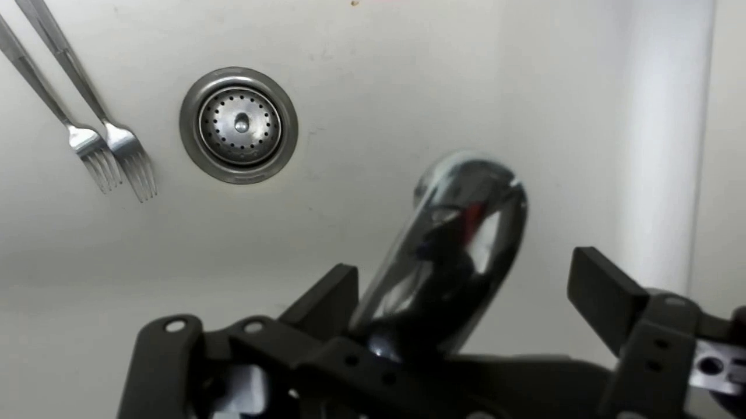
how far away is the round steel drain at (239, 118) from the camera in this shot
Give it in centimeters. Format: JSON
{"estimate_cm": 42.8}

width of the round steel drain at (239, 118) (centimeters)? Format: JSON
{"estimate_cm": 11.3}

